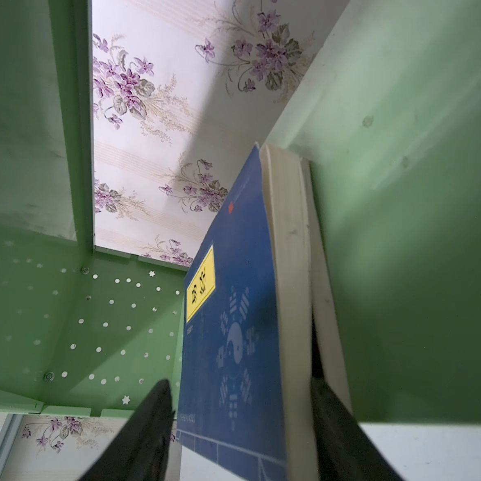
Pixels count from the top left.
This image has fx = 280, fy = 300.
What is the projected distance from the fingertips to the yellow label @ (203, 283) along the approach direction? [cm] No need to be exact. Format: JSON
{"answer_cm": 11}
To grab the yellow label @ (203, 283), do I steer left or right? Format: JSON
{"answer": "left"}
